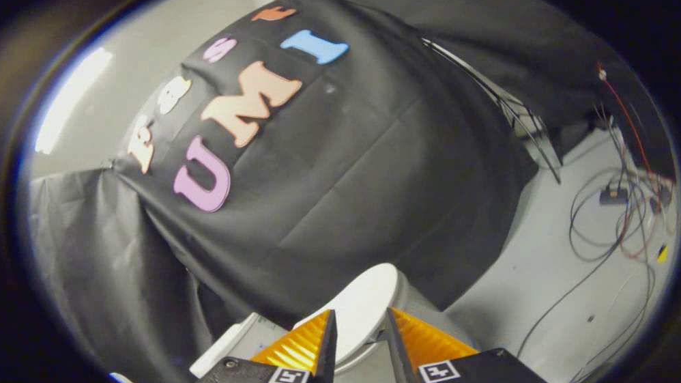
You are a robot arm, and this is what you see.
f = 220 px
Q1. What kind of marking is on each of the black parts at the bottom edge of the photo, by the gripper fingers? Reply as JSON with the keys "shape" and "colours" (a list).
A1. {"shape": "square", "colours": ["black", "white"]}

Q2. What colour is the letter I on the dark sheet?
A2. Light blue

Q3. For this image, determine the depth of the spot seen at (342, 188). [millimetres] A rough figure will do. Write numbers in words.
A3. seven hundred thirty-three millimetres

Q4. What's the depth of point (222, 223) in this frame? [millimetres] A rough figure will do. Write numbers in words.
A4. seven hundred ninety-three millimetres

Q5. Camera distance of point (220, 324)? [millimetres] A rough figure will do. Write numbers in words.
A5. five hundred thirty-seven millimetres

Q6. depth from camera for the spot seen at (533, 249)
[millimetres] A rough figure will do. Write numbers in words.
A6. four hundred eighty-three millimetres

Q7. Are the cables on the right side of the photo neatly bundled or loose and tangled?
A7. Loose and tangled

